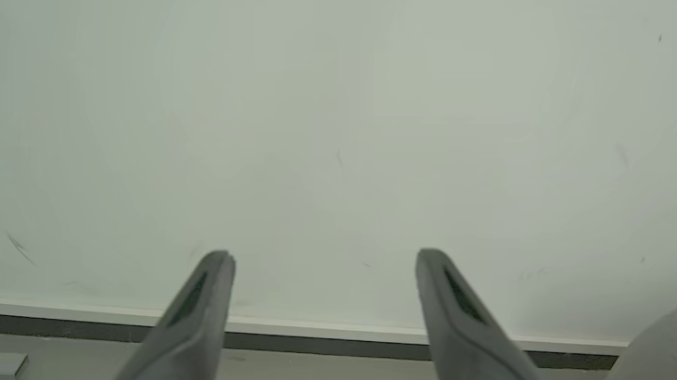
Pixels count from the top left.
**What's the depth to point column 231, row 192?
A) 128.5 centimetres
B) 91.5 centimetres
C) 65.1 centimetres
D) 180.6 centimetres**
C) 65.1 centimetres

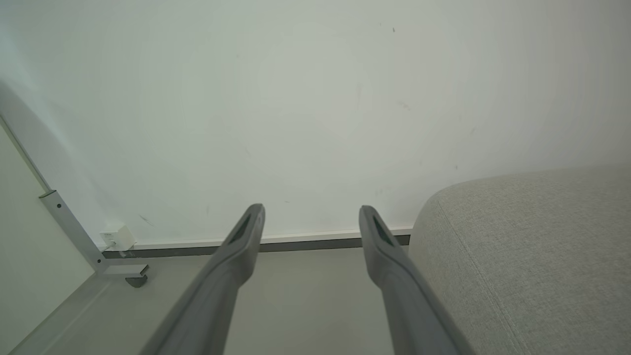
**What's the depth to the seat @ column 532, row 256?
A) 48.1 centimetres
B) 94.2 centimetres
C) 24.5 centimetres
D) 184.4 centimetres**
C) 24.5 centimetres

